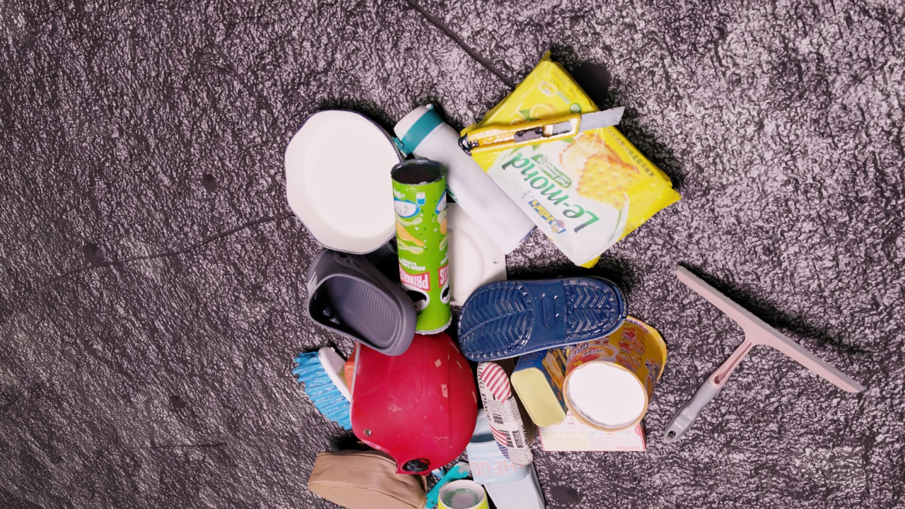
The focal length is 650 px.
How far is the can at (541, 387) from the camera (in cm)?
93.3
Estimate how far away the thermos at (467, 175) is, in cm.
85.7
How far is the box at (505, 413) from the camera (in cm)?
94.5
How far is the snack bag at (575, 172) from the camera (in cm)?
80.0
